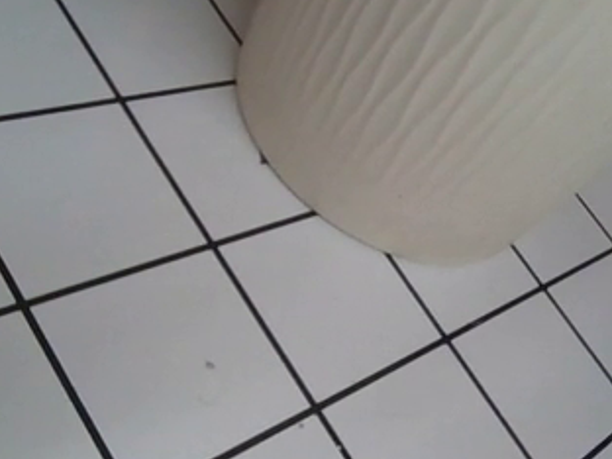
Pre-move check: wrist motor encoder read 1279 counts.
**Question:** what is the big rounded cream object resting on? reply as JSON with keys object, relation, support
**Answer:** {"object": "cream object", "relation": "on", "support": "tiled floor"}

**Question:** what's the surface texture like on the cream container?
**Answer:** It has raised, wavy ridges running along its side.

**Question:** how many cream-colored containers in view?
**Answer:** Just one.

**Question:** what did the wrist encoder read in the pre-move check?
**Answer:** The wrist motor encoder read 1279 counts.

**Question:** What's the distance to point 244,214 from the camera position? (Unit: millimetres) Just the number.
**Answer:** 427

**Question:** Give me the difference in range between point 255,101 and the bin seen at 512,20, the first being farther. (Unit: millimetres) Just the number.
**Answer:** 121

